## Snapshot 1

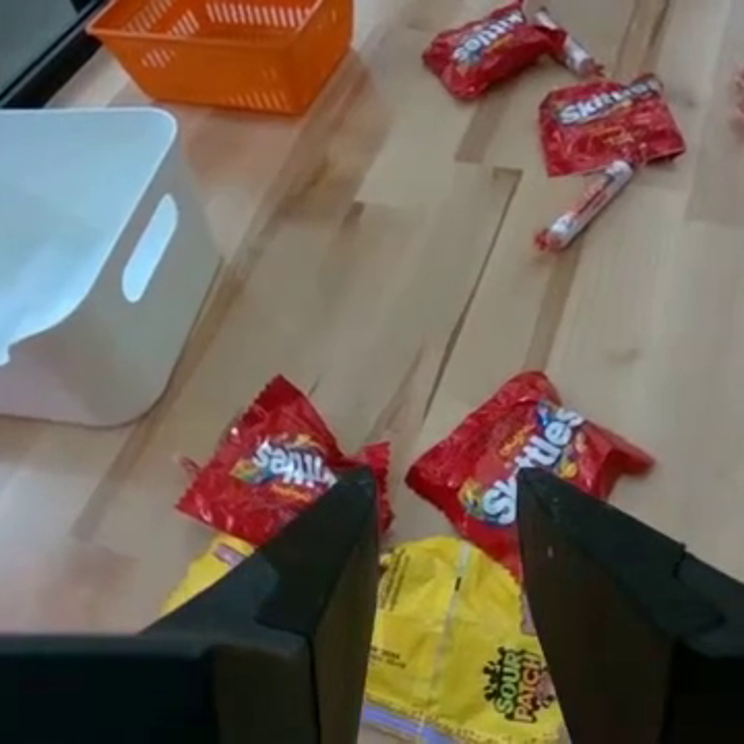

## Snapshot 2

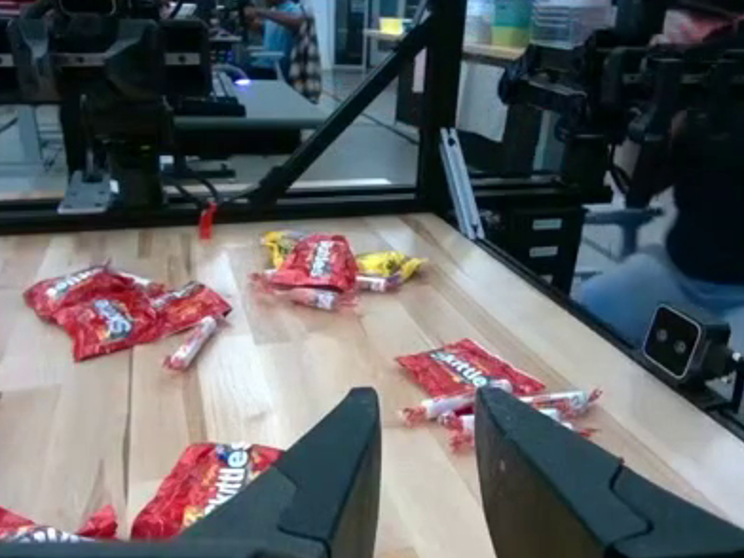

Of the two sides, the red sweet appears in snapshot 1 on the right.
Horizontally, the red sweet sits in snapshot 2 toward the left.
